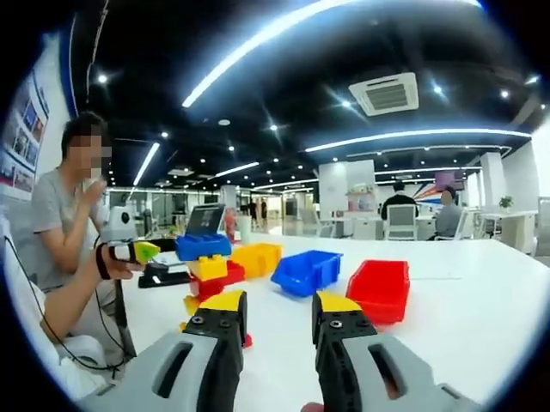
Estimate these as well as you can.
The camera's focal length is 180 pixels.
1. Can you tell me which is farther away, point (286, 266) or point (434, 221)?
point (434, 221)
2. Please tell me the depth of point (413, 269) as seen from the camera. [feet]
1.4
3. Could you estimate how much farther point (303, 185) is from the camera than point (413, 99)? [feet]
11.3
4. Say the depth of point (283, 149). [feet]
15.0
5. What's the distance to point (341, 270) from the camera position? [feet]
1.8
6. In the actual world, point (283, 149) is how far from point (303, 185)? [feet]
4.0
